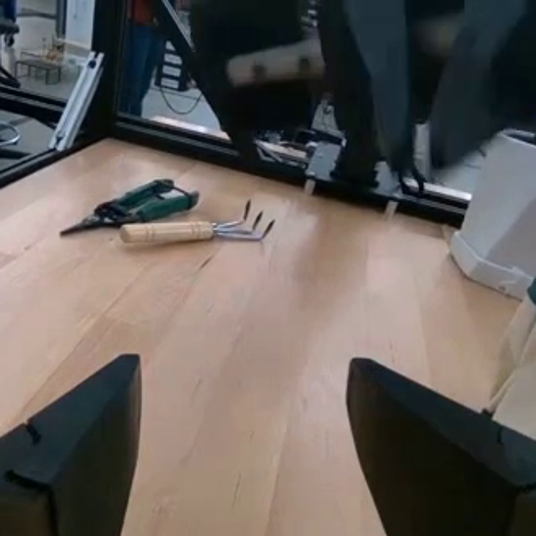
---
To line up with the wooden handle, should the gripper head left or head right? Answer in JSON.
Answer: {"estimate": "left"}
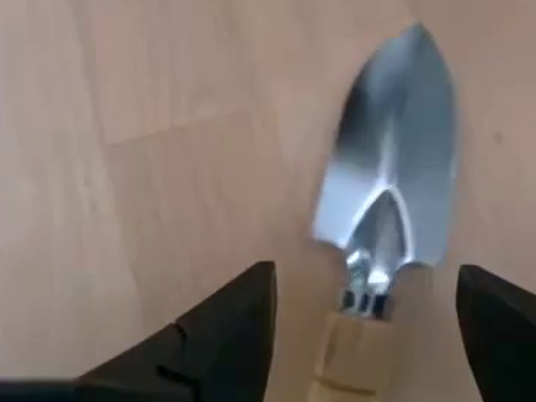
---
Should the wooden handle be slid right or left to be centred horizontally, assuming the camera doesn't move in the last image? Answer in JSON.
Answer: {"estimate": "left"}
